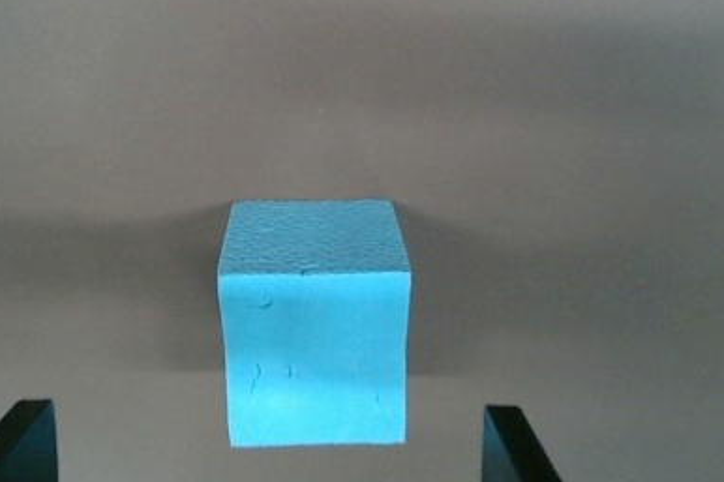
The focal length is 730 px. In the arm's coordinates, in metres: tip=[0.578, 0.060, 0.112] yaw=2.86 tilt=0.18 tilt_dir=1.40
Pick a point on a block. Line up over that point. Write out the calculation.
Block: at (314, 321)
Spot straight below the gripper: (281, 302)
Error right in the image: about 0.010 m
Error up in the image: about -0.006 m
Image right, in the arm's axes = (cos(yaw), sin(yaw)) = (cos(2.86), sin(2.86)) = (-0.961, 0.278)
Image up, in the arm's axes = (-sin(yaw), cos(yaw)) = (-0.278, -0.961)
Move = error right * image right + error up * image up = 0.010 * (-0.961, 0.278) + (-0.006) * (-0.278, -0.961) = (-0.008, 0.009) m
Target = tip + move = (0.578, 0.060) + (-0.008, 0.009) = (0.570, 0.069) m
Length of the move = sqrt((-0.008)^2 + 0.009^2) = 0.012 m
Lined up to begin with (within 0.02 m)? 0.012 < 0.02, so yes
